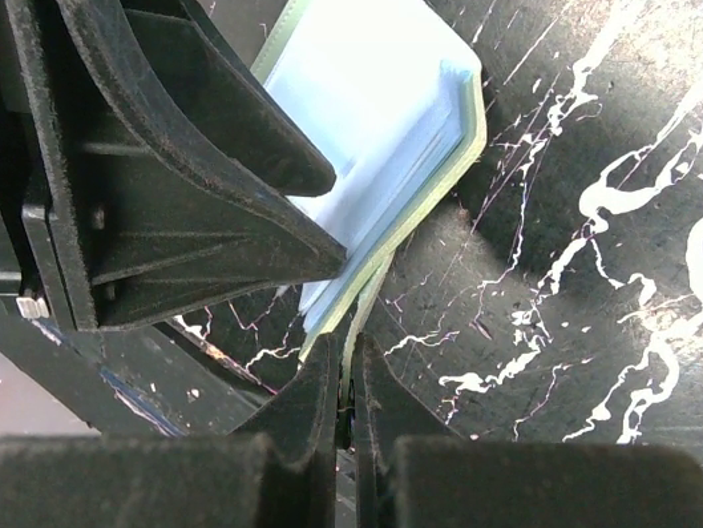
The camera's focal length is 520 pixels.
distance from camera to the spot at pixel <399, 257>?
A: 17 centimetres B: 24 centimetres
B
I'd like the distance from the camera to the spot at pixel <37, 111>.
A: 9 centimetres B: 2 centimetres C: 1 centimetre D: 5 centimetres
A
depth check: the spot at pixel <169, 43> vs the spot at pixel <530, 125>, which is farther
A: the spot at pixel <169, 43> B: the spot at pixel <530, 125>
B
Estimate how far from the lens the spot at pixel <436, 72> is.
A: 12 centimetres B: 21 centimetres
B
